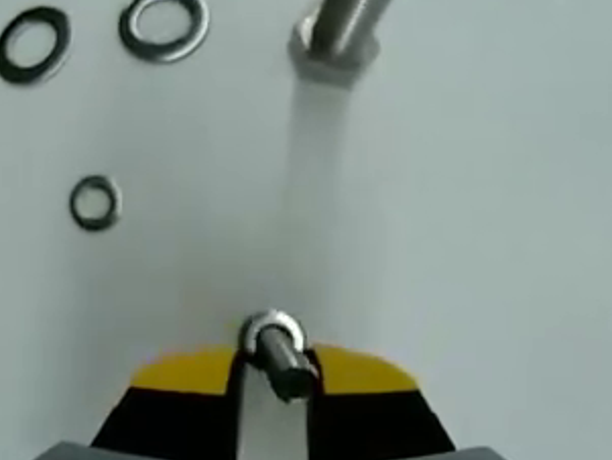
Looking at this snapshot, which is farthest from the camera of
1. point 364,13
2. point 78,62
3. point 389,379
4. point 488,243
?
point 488,243

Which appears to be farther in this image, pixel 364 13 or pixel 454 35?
pixel 454 35

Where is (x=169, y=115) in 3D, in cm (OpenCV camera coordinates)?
(-4.8, -4.0, 14.2)

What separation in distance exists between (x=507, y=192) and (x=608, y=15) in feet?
0.504

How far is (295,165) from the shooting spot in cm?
14.8

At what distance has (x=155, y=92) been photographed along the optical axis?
14.1 cm

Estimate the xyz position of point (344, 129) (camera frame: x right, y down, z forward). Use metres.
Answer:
(0.014, -0.036, 0.152)

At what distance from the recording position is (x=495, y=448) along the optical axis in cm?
15.2

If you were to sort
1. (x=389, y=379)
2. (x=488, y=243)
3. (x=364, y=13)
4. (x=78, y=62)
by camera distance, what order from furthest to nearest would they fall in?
(x=488, y=243)
(x=78, y=62)
(x=364, y=13)
(x=389, y=379)

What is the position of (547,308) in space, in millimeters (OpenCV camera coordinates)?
(103, 37, 161)

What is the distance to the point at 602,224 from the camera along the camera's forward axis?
0.171m

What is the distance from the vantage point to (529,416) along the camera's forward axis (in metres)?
0.156

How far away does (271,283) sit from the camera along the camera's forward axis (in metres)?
0.143

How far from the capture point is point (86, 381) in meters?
0.129

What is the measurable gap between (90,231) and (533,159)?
17.7 centimetres

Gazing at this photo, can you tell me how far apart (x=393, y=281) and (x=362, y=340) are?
0.076ft

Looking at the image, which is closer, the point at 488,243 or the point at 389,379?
the point at 389,379

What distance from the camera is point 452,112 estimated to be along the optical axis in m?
0.161

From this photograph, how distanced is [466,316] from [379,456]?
9.6cm

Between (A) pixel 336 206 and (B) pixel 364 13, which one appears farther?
(A) pixel 336 206

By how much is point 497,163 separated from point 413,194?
0.135 ft

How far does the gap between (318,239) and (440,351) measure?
2.47 inches

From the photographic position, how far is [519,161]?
0.165 m
